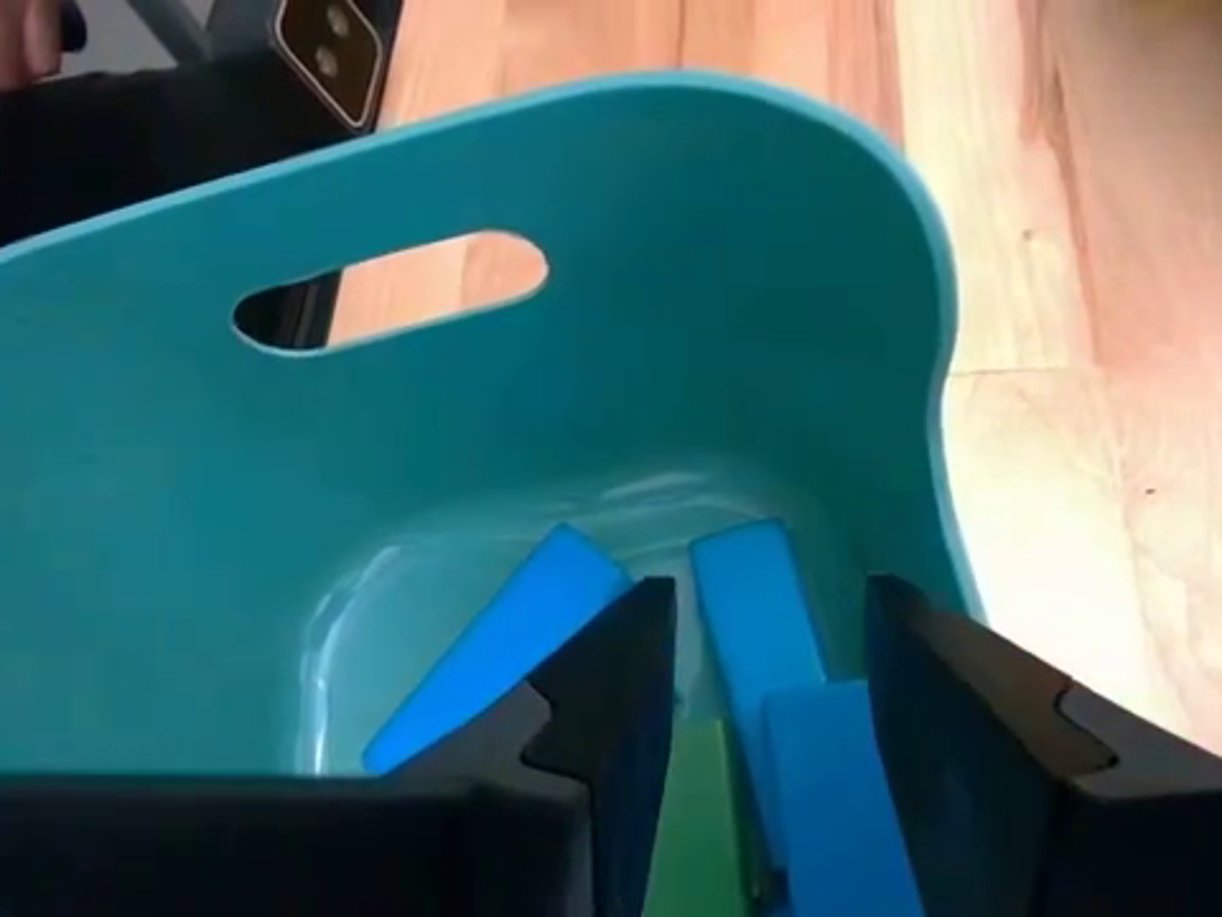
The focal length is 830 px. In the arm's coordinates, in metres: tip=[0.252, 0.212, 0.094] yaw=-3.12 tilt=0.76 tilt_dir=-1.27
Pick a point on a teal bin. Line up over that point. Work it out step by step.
Teal bin: at (207, 523)
Where the gripper would land: (830, 672)
Error right in the picture ≈ -0.134 m
Error up in the picture ≈ 0.032 m
Picture right, in the arm's axes = (cos(yaw), sin(yaw)) = (cos(-3.12), sin(-3.12)) = (-1.000, -0.022)
Picture up, in the arm's axes = (-sin(yaw), cos(yaw)) = (0.022, -1.000)
Move = error right * picture right + error up * picture up = -0.134 * (-1.000, -0.022) + 0.032 * (0.022, -1.000) = (0.135, -0.029) m
New position = tip + move = (0.252, 0.212) + (0.135, -0.029) = (0.387, 0.183) m
Length of the move = sqrt(0.135^2 + (-0.029)^2) = 0.138 m
Lined up before the move (within 0.02 m)? 0.138 >= 0.02, so no
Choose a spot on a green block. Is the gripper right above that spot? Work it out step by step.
Green block: at (698, 877)
Where the gripper would land: (830, 672)
Error right in the picture ≈ -0.028 m
Error up in the picture ≈ -0.040 m
Picture right, in the arm's axes = (cos(yaw), sin(yaw)) = (cos(-3.12), sin(-3.12)) = (-1.000, -0.022)
Picture up, in the arm's axes = (-sin(yaw), cos(yaw)) = (0.022, -1.000)
Move = error right * picture right + error up * picture up = -0.028 * (-1.000, -0.022) + (-0.040) * (0.022, -1.000) = (0.027, 0.041) m
New position = tip + move = (0.252, 0.212) + (0.027, 0.041) = (0.279, 0.253) m
Length of the move = sqrt(0.027^2 + 0.041^2) = 0.049 m
Lined up (within 0.02 m)? 0.049 >= 0.02, so no
